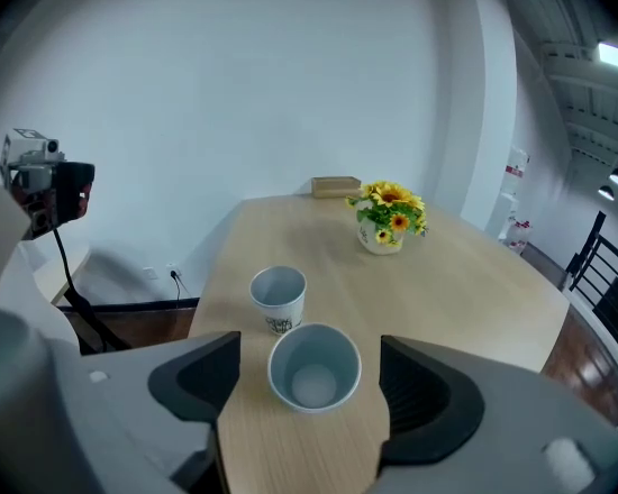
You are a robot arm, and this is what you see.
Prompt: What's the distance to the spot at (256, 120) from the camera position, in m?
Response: 0.662 meters

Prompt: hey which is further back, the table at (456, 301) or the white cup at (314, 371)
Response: the table

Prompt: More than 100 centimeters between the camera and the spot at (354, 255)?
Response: no

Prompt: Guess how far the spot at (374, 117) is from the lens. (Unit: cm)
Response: 73.9 centimeters

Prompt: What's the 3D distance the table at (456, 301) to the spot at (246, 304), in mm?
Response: 419 millimeters

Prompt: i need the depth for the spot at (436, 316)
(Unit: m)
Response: 0.254 meters

